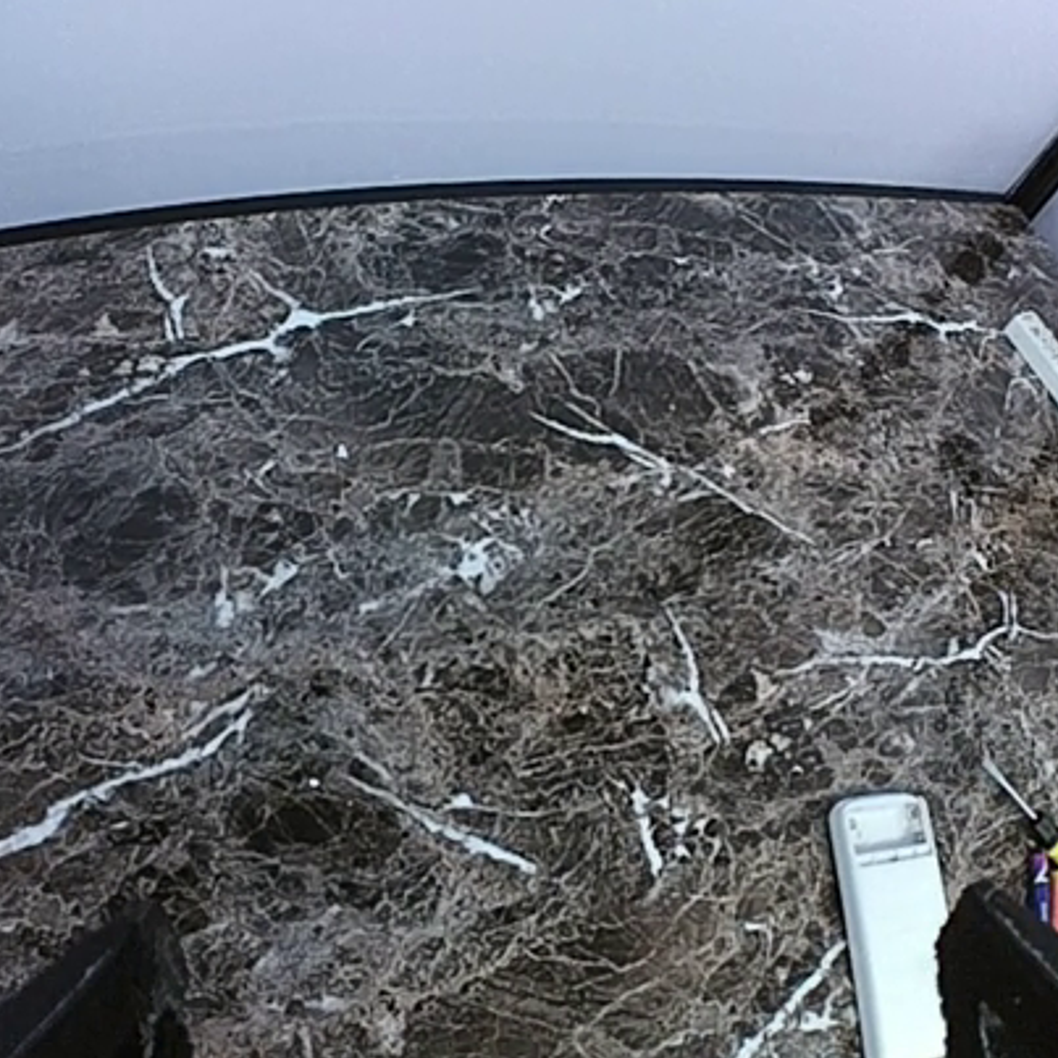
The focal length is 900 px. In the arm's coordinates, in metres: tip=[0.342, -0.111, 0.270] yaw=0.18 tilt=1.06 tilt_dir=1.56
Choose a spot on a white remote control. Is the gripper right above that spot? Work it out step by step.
White remote control: pixel (878, 830)
Where the gripper would land: (342, 1001)
Gap right in the image ~ 0.239 m
Gap up in the image ~ 0.075 m
Image right, in the arm's axes = (cos(yaw), sin(yaw)) = (cos(0.18), sin(0.18)) = (0.984, 0.179)
Image up, in the arm's axes = (-sin(yaw), cos(yaw)) = (-0.179, 0.984)
Move = gap right * image right + gap up * image up = 0.239 * (0.984, 0.179) + 0.075 * (-0.179, 0.984) = (0.222, 0.117) m
Target = tip + move = (0.342, -0.111) + (0.222, 0.117) = (0.564, 0.006) m
Distance to move = sqrt(0.222**2 + 0.117**2) = 0.251 m
Lined up (within 0.02 m)? 0.251 >= 0.02, so no
